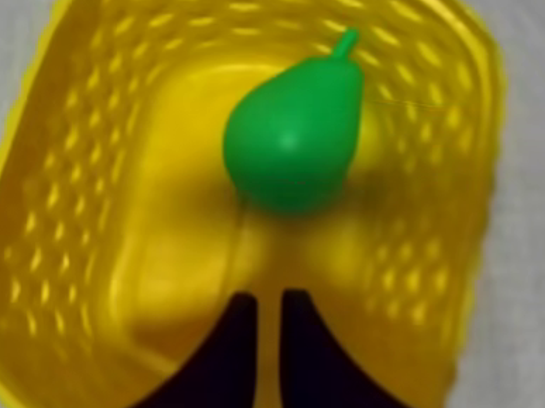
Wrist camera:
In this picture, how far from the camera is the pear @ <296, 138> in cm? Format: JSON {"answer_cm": 23.7}
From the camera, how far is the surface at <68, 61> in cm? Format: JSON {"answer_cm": 21.5}
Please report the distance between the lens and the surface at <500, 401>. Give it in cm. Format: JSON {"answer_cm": 27.3}
